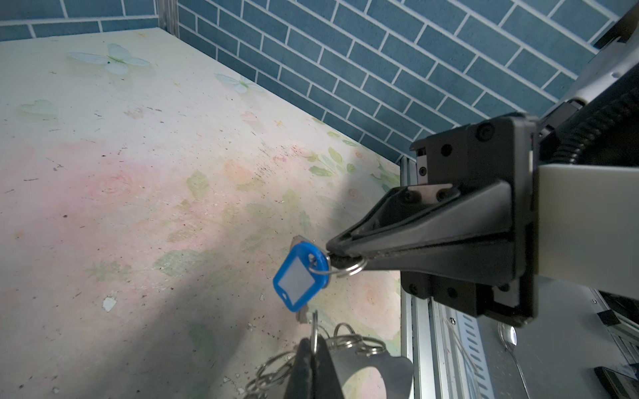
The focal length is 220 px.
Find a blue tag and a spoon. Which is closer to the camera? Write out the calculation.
Blue tag: at (298, 284), depth ≈ 10.5 cm
Spoon: at (511, 339), depth ≈ 34.8 cm
Depths: 10.5 < 34.8
Answer: blue tag
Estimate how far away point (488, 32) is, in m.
0.451
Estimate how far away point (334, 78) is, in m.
0.579
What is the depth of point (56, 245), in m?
0.216
